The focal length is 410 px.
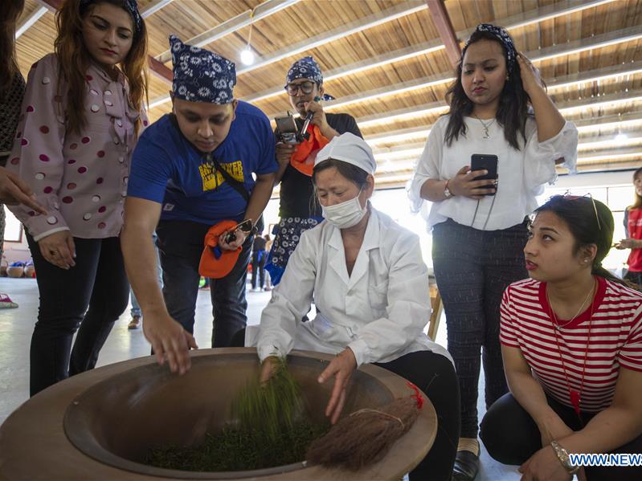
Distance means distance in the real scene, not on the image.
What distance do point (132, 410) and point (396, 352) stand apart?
0.66 m

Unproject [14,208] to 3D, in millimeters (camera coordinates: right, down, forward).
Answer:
(-883, -93, 1228)

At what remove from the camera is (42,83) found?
1.35 m

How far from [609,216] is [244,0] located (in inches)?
169

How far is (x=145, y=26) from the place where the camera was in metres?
1.58

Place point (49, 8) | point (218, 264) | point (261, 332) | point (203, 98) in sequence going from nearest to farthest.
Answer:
point (261, 332) → point (203, 98) → point (218, 264) → point (49, 8)

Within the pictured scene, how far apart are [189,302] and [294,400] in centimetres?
87

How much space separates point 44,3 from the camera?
425 cm

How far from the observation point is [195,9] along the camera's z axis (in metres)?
4.56

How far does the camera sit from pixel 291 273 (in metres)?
1.39

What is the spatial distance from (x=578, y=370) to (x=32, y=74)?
1906mm

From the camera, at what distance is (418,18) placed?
451cm

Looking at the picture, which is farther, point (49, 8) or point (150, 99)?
point (150, 99)

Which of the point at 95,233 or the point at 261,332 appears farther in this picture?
the point at 95,233

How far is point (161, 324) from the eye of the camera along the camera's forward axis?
3.40ft

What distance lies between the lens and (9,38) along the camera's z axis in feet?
4.56

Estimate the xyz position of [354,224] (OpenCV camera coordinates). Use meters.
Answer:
(0.11, -0.05, 1.39)

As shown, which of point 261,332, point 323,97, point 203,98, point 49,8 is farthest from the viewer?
point 49,8

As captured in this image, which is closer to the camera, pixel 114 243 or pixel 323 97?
pixel 114 243

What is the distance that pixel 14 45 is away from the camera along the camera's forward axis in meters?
1.43

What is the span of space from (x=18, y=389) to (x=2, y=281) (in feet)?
28.9

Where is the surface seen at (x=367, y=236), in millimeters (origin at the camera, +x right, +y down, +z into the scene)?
(154, -13, 1360)

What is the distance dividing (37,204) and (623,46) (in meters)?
6.21
